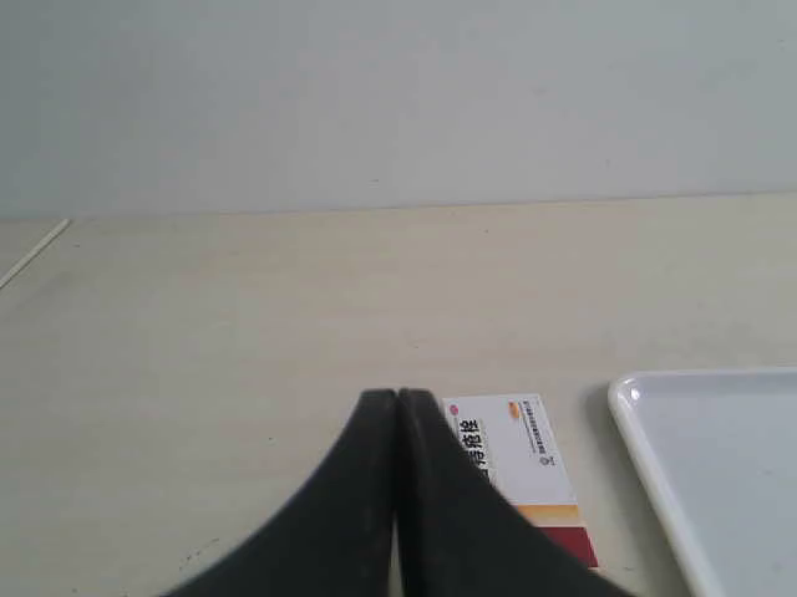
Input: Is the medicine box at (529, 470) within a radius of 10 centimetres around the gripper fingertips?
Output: No
